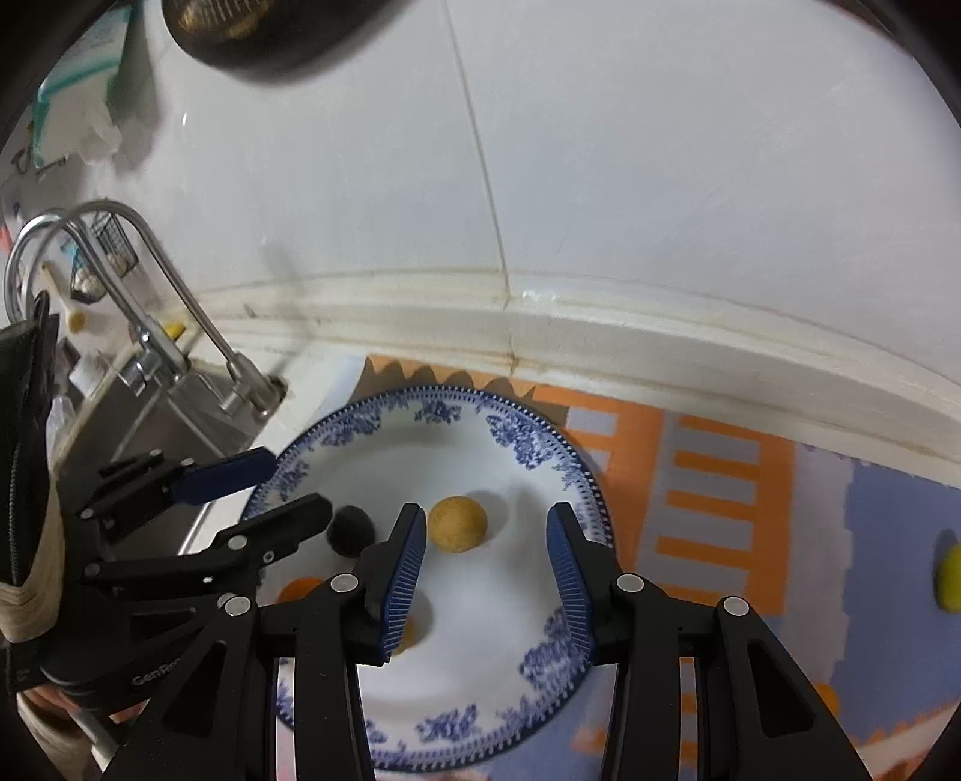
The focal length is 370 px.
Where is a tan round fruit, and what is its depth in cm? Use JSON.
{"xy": [457, 523], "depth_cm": 15.9}
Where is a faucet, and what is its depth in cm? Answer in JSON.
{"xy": [181, 288], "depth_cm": 19.7}
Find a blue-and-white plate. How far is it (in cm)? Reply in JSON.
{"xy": [541, 445], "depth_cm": 19.2}
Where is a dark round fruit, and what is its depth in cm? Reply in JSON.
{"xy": [352, 529], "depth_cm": 16.7}
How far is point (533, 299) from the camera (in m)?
0.219
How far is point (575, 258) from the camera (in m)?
0.189
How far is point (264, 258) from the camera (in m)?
0.284
